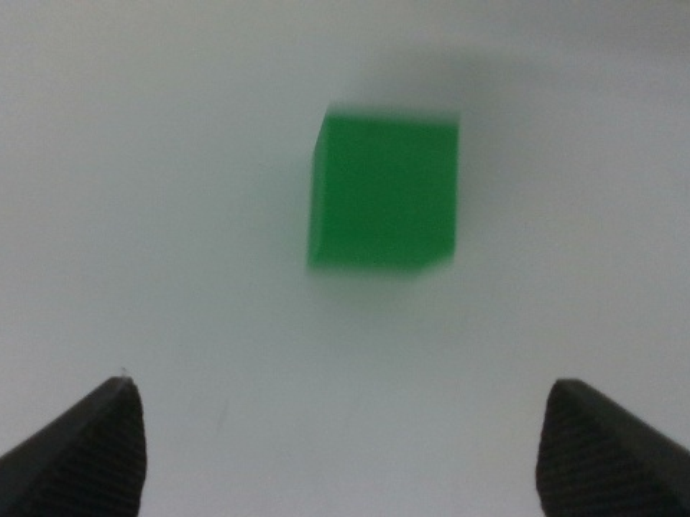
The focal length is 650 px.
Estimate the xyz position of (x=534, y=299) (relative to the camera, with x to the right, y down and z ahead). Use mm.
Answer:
(82, 18, 288)

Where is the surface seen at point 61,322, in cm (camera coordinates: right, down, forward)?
(-11.2, 2.5, 25.1)

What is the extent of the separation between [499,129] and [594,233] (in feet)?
0.20

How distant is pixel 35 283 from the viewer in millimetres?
251

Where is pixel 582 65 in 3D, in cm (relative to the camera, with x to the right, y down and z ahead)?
(10.7, -8.8, 30.3)

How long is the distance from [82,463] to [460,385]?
0.21 m

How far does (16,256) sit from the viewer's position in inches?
9.86

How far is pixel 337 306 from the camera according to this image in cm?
27.3

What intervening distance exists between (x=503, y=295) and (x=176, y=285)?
0.457ft

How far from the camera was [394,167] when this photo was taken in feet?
0.77

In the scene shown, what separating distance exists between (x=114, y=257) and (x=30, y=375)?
55 millimetres

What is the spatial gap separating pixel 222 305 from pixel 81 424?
170 mm

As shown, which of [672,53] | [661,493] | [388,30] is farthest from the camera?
[672,53]

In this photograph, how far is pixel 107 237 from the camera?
0.844 ft

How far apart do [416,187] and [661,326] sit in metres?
0.14

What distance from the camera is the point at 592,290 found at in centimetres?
29.3

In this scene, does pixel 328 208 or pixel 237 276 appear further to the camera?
pixel 237 276

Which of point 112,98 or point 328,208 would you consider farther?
point 112,98

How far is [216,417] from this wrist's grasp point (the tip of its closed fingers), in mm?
153

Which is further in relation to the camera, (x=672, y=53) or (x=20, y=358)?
(x=672, y=53)

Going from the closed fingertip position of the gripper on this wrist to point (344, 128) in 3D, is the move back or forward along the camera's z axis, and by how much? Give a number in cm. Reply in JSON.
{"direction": "forward", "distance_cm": 11.8}

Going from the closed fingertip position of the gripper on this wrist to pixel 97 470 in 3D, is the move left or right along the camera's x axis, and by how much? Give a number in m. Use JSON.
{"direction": "left", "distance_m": 0.036}

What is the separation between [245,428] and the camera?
0.26 meters

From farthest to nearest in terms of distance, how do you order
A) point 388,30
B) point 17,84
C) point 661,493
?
point 388,30, point 17,84, point 661,493

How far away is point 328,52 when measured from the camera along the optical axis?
28.0cm

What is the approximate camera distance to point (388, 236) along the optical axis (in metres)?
0.23

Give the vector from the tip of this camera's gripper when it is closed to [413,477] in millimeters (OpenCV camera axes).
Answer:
(29, 59, 152)
